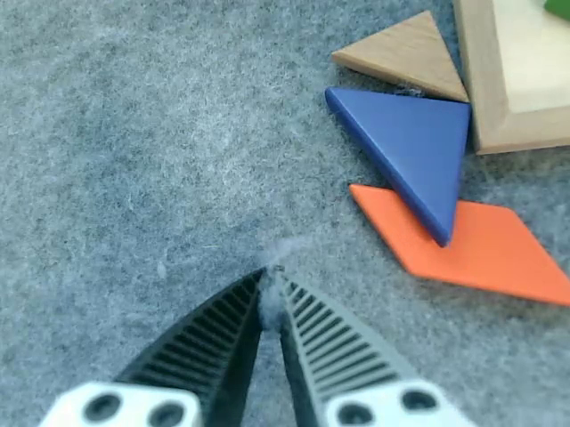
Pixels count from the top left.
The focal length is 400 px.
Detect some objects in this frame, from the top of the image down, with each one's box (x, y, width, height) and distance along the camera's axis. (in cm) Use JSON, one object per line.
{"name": "wooden tray", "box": [453, 0, 117, 154], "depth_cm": 12.9}
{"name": "wooden triangle block", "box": [332, 11, 136, 91], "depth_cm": 13.0}
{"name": "blue triangle block", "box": [325, 87, 145, 159], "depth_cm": 12.3}
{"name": "orange parallelogram block", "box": [350, 184, 220, 122], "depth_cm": 11.7}

